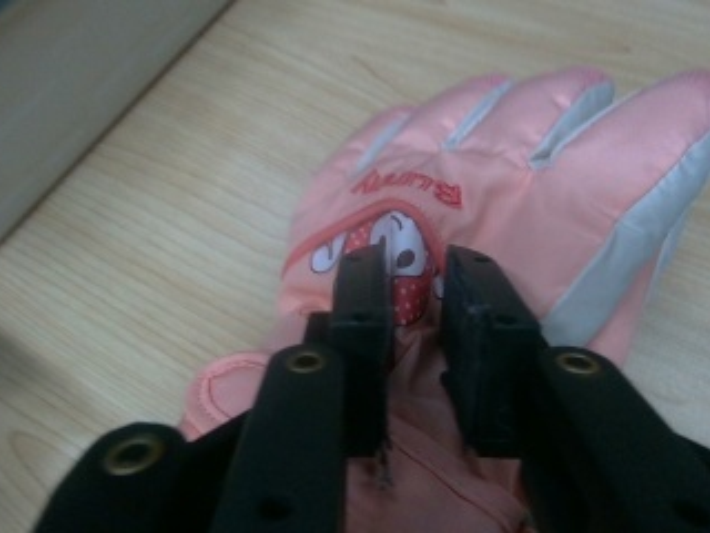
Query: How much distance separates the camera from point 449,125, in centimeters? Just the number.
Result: 13.5
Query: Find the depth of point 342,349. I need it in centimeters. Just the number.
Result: 7.7
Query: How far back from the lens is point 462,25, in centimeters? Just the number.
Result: 25.3
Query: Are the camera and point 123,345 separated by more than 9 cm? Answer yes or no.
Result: Yes.
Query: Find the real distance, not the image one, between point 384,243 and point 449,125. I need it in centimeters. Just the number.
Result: 4.7
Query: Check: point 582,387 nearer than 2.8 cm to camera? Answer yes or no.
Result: No.
